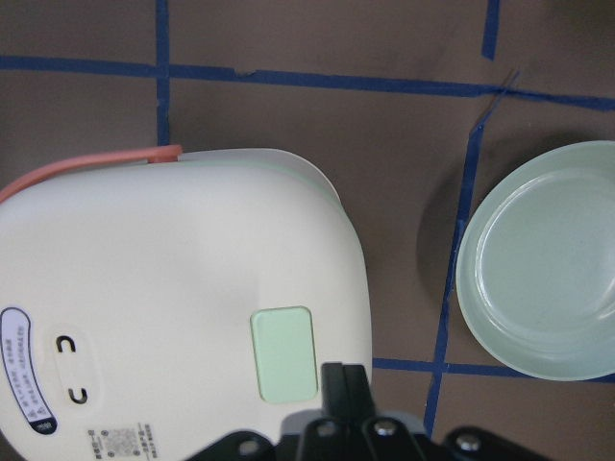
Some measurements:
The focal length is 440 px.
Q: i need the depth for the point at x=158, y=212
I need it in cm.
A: Looks like 18.0 centimeters.
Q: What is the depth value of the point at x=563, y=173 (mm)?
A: Roughly 339 millimeters.
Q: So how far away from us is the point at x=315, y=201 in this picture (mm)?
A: Somewhere near 193 millimeters.
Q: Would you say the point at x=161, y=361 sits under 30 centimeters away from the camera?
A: yes
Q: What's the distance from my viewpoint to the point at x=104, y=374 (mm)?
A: Roughly 194 millimeters.
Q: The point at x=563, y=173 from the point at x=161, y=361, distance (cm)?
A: Somewhere around 31.2 centimeters.
